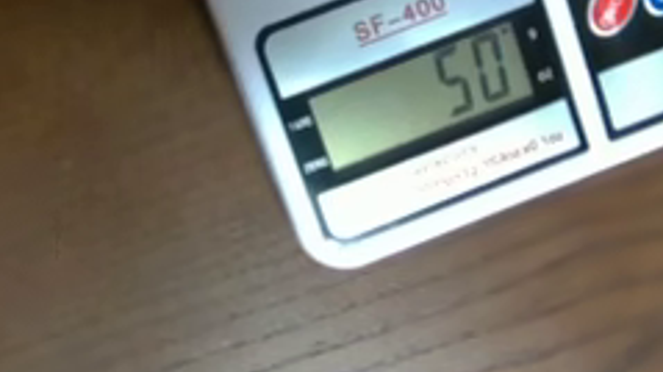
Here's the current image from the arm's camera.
[request] Starting at the middle of the photo, does the path to the display head towards or away from the left border?
[reply] Away from.
[request] Is the display neither right of the centre nor in the exact middle of the photo?
[reply] No.
